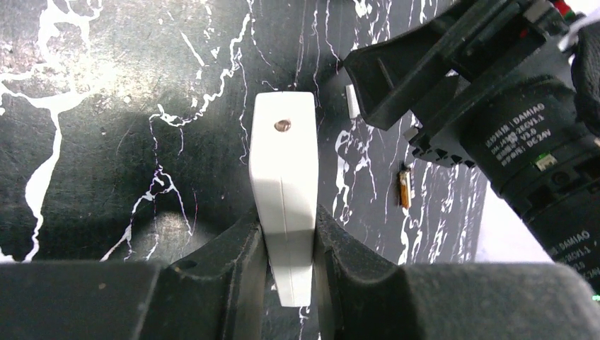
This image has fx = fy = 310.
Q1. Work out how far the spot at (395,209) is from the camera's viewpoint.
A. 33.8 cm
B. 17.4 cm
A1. A

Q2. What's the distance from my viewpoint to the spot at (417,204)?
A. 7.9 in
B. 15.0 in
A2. B

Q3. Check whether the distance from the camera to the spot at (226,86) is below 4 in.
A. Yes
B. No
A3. B

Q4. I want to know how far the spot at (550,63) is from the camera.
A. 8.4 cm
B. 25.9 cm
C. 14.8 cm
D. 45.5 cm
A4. C

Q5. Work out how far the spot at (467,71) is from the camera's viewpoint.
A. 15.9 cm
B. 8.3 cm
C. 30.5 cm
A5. A

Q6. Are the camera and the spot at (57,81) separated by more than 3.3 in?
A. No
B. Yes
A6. B

